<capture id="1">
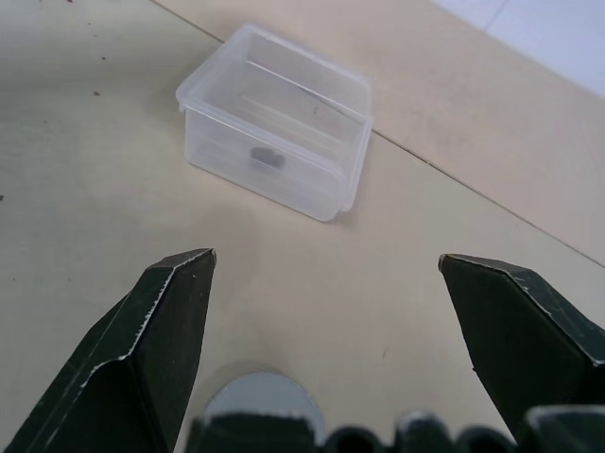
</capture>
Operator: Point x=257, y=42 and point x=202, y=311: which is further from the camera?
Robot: point x=257, y=42
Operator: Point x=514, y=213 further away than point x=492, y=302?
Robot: Yep
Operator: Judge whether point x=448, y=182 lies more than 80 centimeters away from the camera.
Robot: Nope
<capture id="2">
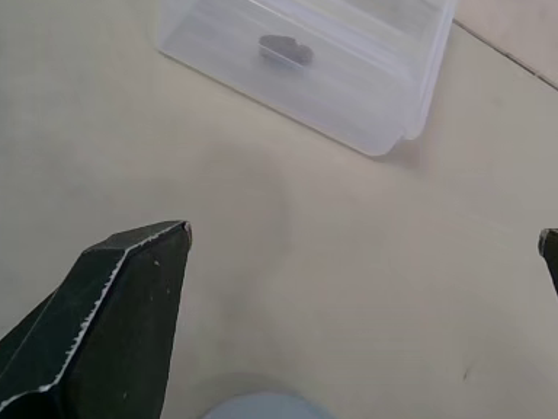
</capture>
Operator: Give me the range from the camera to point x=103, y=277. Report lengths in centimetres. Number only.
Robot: 7.4
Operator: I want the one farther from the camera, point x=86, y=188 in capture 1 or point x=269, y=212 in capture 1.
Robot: point x=269, y=212 in capture 1
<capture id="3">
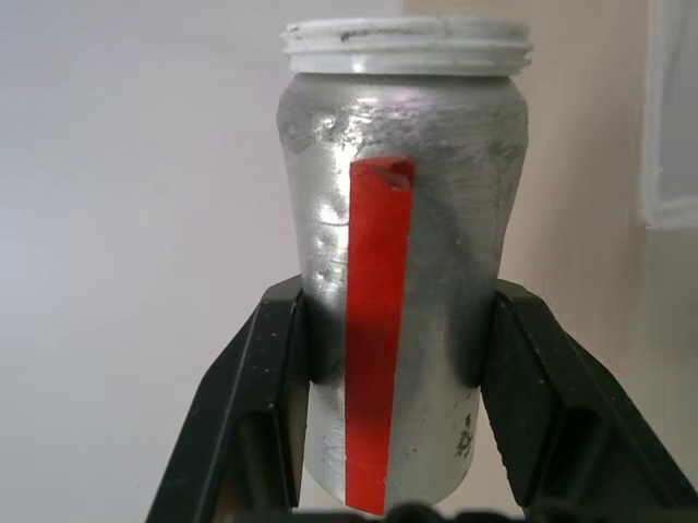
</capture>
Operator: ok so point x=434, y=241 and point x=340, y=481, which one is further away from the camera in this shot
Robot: point x=340, y=481
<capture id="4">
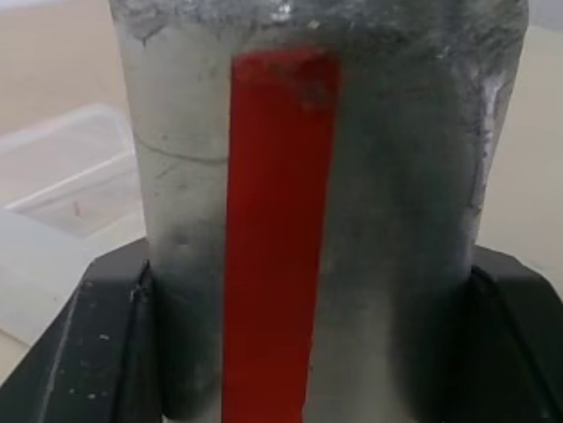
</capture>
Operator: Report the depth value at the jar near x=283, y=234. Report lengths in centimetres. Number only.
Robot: 6.6
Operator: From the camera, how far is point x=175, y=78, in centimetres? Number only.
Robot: 6.6
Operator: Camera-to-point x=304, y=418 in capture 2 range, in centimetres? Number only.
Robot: 15.6
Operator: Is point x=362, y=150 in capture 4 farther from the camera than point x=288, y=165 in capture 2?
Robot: Nope
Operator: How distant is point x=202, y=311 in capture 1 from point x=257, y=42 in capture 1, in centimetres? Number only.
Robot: 23.1
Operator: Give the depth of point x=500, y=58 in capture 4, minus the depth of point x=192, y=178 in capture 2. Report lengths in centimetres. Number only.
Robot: -12.4
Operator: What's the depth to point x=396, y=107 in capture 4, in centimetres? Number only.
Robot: 6.3
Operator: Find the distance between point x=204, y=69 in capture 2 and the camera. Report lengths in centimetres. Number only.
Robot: 21.8
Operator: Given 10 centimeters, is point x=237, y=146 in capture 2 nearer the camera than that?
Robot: Nope
